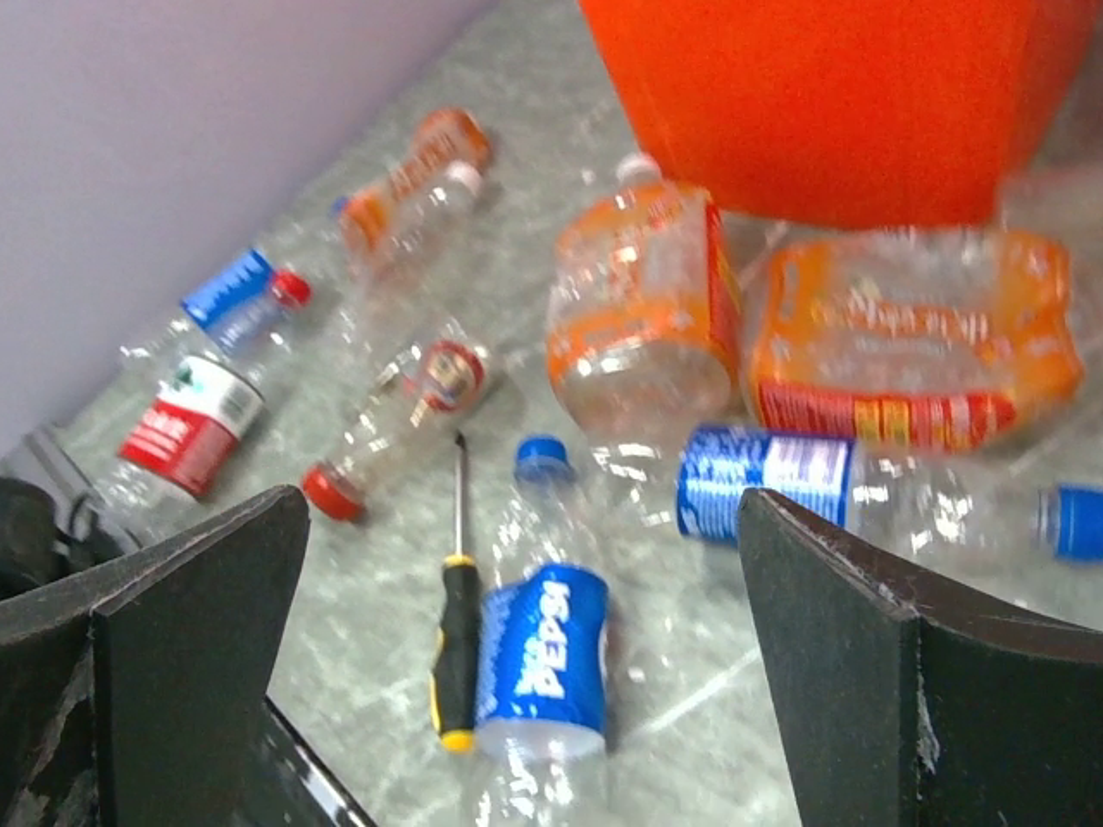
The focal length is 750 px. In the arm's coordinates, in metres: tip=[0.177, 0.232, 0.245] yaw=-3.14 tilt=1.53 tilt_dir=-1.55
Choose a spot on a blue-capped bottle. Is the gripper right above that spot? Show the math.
Blue-capped bottle: pixel (545, 603)
Spot straight below the gripper: (750, 764)
Error right in the picture ~ -0.076 m
Error up in the picture ~ 0.066 m
Picture right, in the arm's axes = (cos(yaw), sin(yaw)) = (cos(-3.14), sin(-3.14)) = (-1.000, -0.002)
Picture up, in the arm's axes = (-sin(yaw), cos(yaw)) = (0.002, -1.000)
Move = error right * picture right + error up * picture up = -0.076 * (-1.000, -0.002) + 0.066 * (0.002, -1.000) = (0.076, -0.066) m
Goal = tip + move = (0.177, 0.232) + (0.076, -0.066) = (0.253, 0.166) m
Length of the move = sqrt(0.076**2 + (-0.066)**2) = 0.101 m
Lined up (within 0.02 m)? 0.101 >= 0.02, so no
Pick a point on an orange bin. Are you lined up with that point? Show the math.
Orange bin: pixel (850, 112)
Spot straight below the gripper: (750, 764)
Error right in the picture ~ 0.117 m
Error up in the picture ~ 0.293 m
Picture right, in the arm's axes = (cos(yaw), sin(yaw)) = (cos(-3.14), sin(-3.14)) = (-1.000, -0.002)
Picture up, in the arm's axes = (-sin(yaw), cos(yaw)) = (0.002, -1.000)
Move = error right * picture right + error up * picture up = 0.117 * (-1.000, -0.002) + 0.293 * (0.002, -1.000) = (-0.116, -0.293) m
Goal = tip + move = (0.177, 0.232) + (-0.116, -0.293) = (0.061, -0.061) m
Length of the move = sqrt((-0.116)**2 + (-0.293)**2) = 0.315 m
Lined up (within 0.02 m)? 0.315 >= 0.02, so no
